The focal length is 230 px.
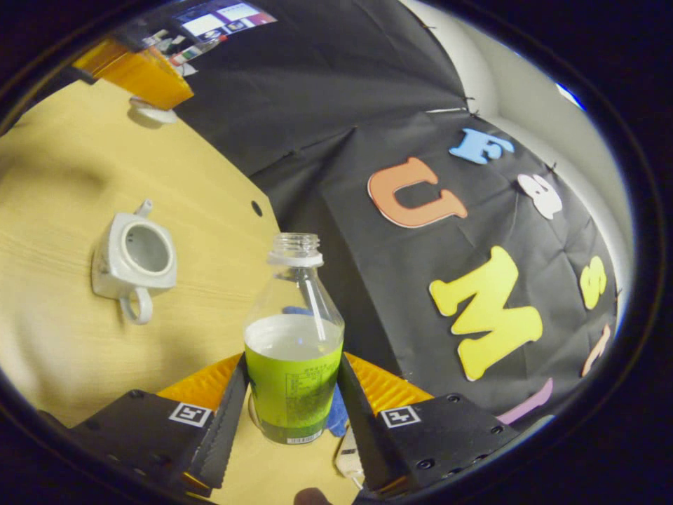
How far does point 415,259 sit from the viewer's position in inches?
24.89

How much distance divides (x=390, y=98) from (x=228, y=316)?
120.1cm

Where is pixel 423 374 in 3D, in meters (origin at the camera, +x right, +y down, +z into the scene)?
(0.242, 0.352, 0.474)

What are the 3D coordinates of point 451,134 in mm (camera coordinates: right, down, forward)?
(623, -677, 894)

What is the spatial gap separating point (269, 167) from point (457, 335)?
102.6 centimetres

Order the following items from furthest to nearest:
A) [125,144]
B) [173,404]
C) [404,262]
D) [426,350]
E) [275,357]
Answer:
[404,262], [426,350], [125,144], [275,357], [173,404]

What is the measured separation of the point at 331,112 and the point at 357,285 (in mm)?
837

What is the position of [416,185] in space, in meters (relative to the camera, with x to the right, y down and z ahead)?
(0.303, -0.277, 0.765)

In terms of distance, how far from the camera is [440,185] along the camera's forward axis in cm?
75.4

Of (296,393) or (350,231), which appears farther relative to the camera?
(350,231)

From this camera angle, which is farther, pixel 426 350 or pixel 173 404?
pixel 426 350

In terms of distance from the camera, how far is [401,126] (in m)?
0.922

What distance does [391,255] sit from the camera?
64.9 cm

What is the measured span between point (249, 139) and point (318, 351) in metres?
0.965

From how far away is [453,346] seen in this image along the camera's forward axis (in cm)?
49.4

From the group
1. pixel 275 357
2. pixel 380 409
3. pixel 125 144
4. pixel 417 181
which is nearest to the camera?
pixel 380 409

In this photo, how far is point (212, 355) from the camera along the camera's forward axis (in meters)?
0.220

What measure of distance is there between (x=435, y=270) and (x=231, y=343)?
0.559 m

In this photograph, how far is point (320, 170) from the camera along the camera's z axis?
2.836ft

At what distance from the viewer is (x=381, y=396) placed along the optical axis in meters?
0.082

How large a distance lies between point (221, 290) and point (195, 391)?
27.4 cm

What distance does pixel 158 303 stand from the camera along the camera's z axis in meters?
0.187
